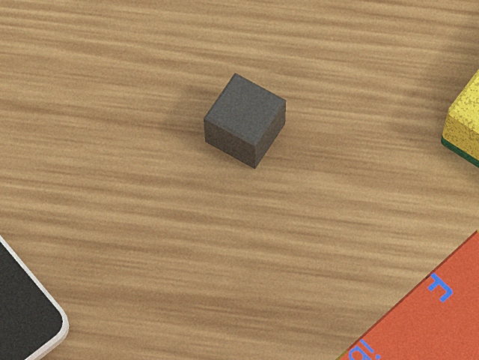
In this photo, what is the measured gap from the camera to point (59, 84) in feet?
2.484

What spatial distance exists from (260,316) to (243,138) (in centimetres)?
8.0

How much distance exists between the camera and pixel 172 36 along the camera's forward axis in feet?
2.517

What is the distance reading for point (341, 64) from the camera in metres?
0.760

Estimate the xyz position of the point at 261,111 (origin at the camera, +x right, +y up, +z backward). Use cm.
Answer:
(1.0, 3.1, -72.0)

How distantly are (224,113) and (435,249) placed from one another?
4.49 inches

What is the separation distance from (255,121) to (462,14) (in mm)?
126

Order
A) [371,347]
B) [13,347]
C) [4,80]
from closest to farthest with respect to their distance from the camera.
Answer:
[371,347]
[13,347]
[4,80]

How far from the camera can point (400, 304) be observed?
40.1 cm

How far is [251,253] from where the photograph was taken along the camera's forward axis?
72.1 centimetres

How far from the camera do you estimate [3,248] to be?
71.4cm

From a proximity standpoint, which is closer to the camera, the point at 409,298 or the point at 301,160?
the point at 409,298

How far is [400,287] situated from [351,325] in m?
0.029

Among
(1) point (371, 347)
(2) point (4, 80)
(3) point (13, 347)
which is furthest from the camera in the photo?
(2) point (4, 80)

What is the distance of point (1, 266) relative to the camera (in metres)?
0.711

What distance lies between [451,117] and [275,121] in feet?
0.262

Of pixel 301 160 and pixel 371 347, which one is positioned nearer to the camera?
pixel 371 347

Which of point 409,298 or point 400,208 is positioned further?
point 400,208

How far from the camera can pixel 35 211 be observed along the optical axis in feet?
2.397

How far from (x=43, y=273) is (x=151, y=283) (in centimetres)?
4.9

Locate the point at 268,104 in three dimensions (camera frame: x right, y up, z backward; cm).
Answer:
(1.3, 3.4, -72.1)

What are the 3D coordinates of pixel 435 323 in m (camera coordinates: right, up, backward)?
(0.049, -0.036, -0.399)

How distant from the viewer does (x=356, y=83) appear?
75.6cm
